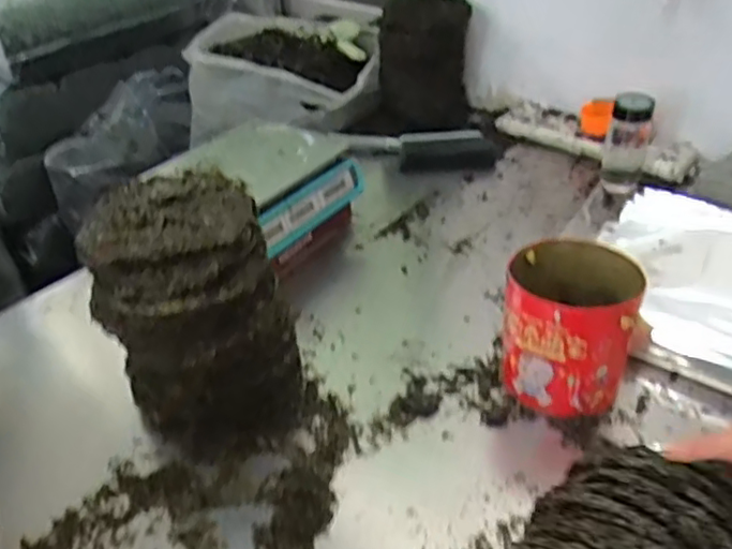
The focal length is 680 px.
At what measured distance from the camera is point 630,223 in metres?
1.16

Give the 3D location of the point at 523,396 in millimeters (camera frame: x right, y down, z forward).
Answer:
(217, 167, 940)

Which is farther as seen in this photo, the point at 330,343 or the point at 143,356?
the point at 330,343

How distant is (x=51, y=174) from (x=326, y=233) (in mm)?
979

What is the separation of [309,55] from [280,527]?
113.5 cm

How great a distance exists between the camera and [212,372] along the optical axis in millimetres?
819

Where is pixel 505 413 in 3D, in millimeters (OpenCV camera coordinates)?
(194, 193, 952)

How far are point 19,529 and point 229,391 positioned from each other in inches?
21.04

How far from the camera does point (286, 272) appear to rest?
1.18 m

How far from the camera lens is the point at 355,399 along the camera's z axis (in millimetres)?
969

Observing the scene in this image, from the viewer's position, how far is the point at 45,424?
1125mm

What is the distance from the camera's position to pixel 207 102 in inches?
61.95

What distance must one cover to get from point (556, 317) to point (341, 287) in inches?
16.69

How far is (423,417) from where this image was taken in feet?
3.09

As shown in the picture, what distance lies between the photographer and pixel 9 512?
1.11 m

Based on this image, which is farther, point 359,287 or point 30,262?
point 30,262

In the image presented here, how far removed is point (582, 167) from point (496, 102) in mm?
284

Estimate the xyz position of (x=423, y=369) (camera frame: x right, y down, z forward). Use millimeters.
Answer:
(86, 141, 1020)

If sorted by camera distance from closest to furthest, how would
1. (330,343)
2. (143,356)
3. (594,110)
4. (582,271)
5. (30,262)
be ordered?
(143,356), (582,271), (330,343), (594,110), (30,262)

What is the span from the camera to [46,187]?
1903 millimetres

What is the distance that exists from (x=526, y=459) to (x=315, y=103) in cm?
94.4

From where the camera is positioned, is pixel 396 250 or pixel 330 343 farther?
pixel 396 250

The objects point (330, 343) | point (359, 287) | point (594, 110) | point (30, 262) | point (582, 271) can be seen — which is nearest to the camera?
point (582, 271)
